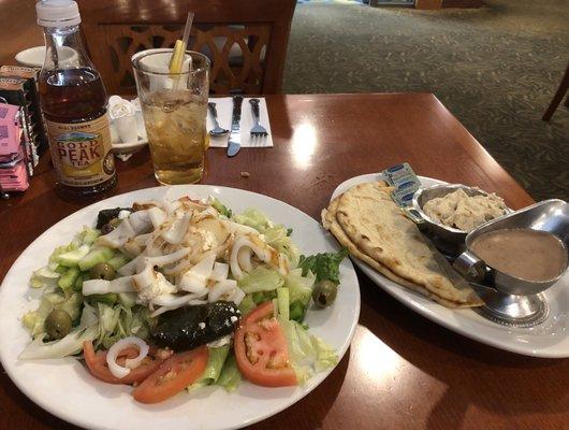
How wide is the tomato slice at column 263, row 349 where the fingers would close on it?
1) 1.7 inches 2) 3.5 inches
1) 1.7 inches
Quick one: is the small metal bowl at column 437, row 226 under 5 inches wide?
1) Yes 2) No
1) Yes
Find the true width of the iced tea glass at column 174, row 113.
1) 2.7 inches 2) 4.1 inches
1) 2.7 inches
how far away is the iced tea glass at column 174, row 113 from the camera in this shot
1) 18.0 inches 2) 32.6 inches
2) 32.6 inches
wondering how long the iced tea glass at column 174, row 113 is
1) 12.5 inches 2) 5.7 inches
2) 5.7 inches
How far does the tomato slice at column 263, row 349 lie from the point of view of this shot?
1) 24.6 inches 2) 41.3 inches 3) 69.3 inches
1) 24.6 inches
